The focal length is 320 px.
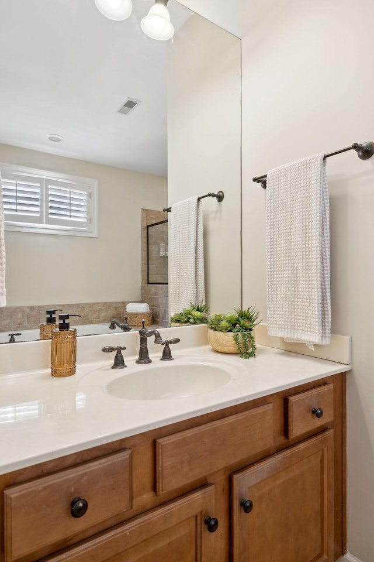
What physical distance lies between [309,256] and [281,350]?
45cm

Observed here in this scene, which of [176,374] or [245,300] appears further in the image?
[245,300]

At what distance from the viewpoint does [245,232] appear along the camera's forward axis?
64.4 inches

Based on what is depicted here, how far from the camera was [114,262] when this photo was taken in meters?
1.27

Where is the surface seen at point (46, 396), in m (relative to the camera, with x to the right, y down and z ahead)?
(-0.38, 0.31, 0.86)

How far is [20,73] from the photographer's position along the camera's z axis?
3.63 ft

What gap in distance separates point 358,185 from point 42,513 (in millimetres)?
1276

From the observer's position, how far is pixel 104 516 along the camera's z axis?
65 cm

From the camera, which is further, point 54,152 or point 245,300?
point 245,300

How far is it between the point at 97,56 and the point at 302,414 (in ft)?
4.98

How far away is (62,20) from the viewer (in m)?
1.19

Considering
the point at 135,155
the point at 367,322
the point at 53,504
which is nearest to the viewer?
the point at 53,504

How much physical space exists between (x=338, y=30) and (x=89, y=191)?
1.10 metres

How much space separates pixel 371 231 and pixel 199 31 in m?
1.28

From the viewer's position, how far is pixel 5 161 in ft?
3.51

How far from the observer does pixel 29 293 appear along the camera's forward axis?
3.66ft

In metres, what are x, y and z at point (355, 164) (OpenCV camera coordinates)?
(0.60, -0.41, 1.13)

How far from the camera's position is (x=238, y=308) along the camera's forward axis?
5.28ft

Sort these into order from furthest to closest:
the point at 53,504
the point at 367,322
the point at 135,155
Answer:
the point at 135,155, the point at 367,322, the point at 53,504

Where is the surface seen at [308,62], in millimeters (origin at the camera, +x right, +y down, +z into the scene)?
(489, -881, 1290)

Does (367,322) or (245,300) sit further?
(245,300)

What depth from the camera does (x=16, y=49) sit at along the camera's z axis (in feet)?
3.63

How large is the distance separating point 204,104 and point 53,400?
154 cm
